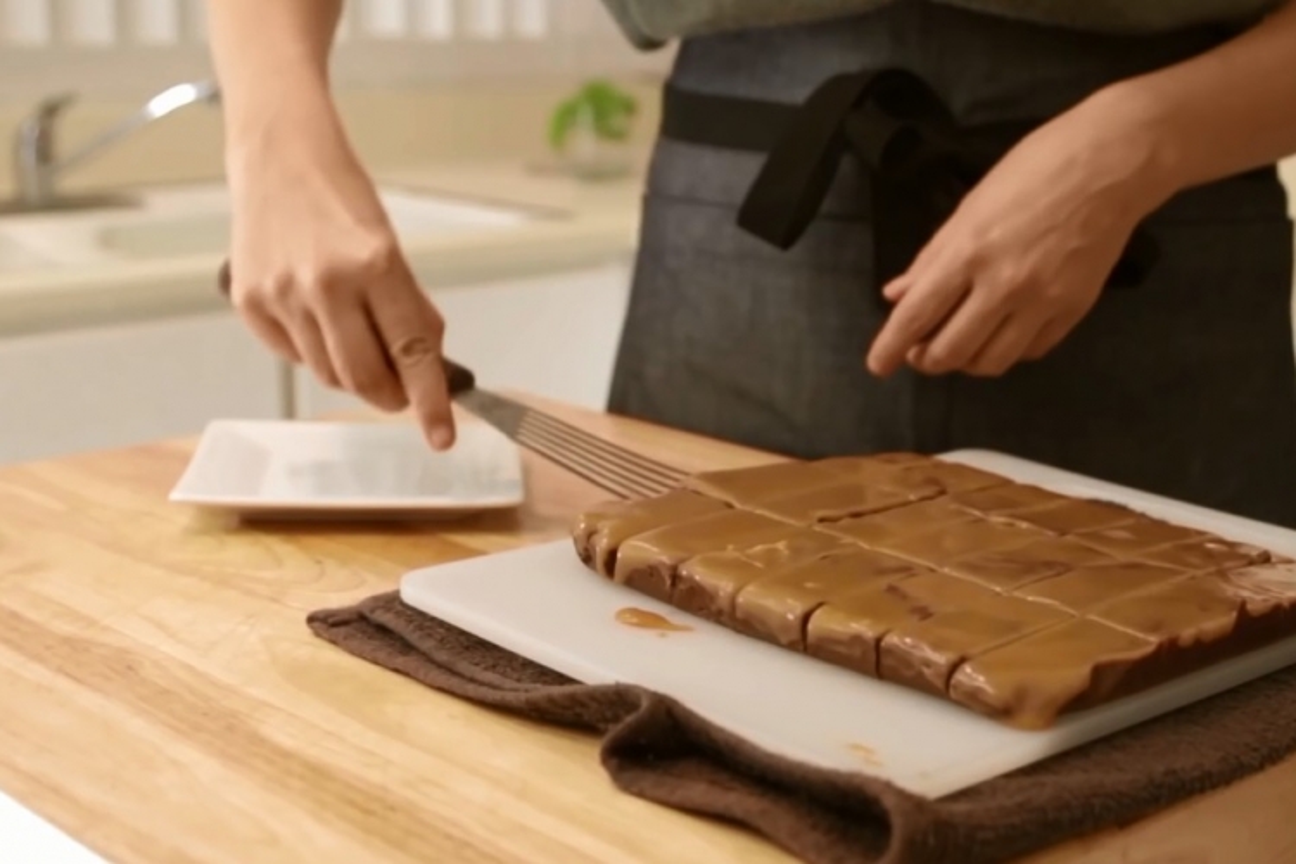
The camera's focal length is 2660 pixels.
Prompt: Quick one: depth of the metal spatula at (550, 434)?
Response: 151 cm

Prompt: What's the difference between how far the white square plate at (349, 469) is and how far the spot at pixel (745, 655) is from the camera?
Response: 30 cm

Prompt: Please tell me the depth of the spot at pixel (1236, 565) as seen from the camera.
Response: 127 cm

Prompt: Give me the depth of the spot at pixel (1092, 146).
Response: 147 cm

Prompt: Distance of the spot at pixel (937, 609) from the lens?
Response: 120 cm

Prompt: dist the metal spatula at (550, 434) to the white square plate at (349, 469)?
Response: 12 cm

